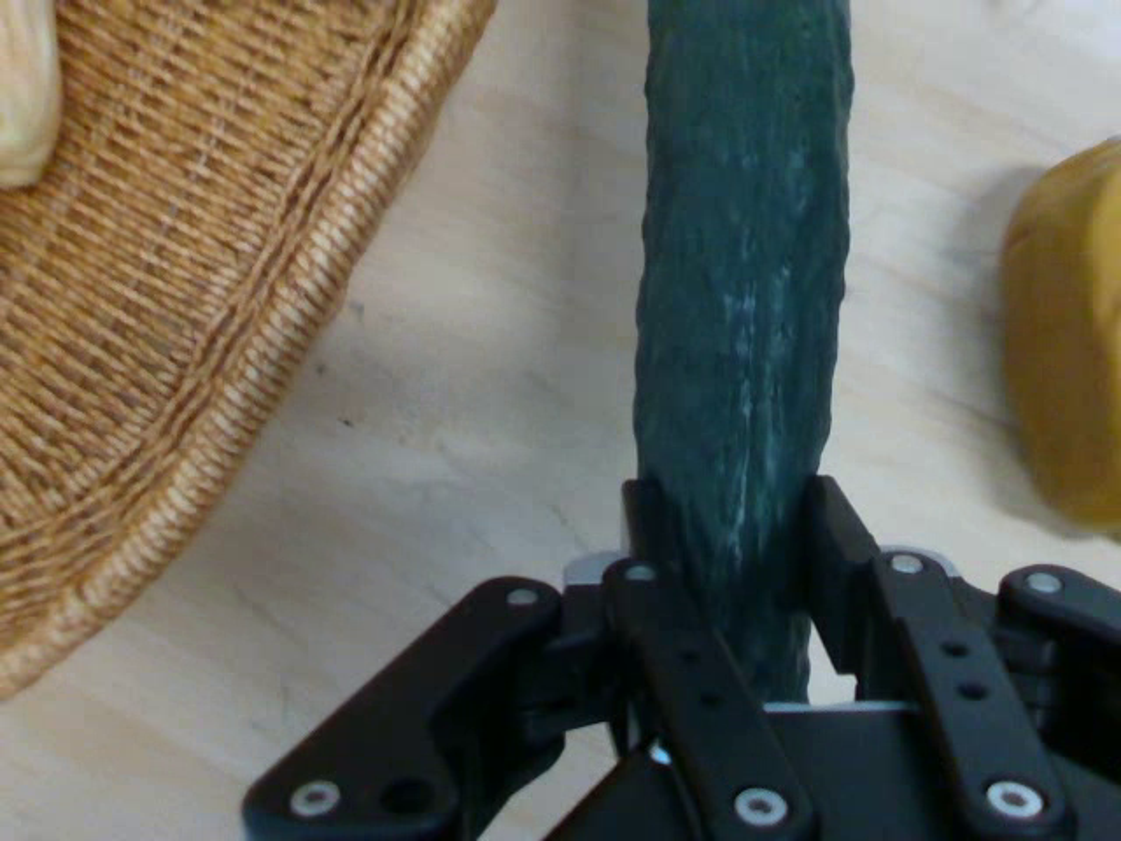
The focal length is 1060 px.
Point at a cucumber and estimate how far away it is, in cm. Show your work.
Position in the image: (745, 335)
Endpoints: (638, 344), (836, 351)
Apparent size = √((836 − 638)² + (351 − 344)²) = 198 px
Physical size ≈ 3.5 cm
Depth = focal length × physical size ÷ apparent size = 1060 × 3.5 ÷ 198 = 18.7 cm
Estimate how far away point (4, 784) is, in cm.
28.4
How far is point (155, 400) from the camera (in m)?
0.280
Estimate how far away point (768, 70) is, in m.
0.181
